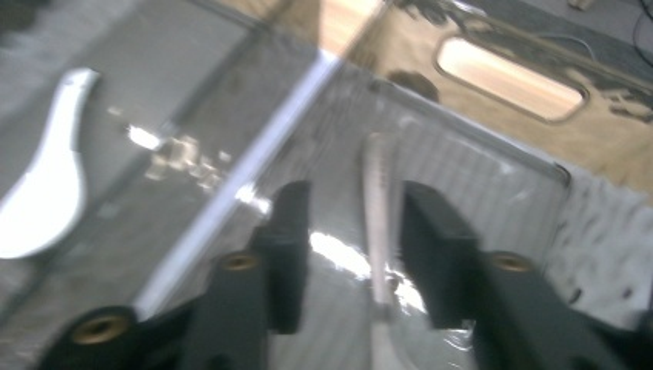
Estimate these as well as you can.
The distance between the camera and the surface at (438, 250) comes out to 0.08 m.
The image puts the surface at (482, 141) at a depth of 0.23 m.
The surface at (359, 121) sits 0.23 m from the camera.
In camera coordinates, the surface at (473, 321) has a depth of 0.07 m.
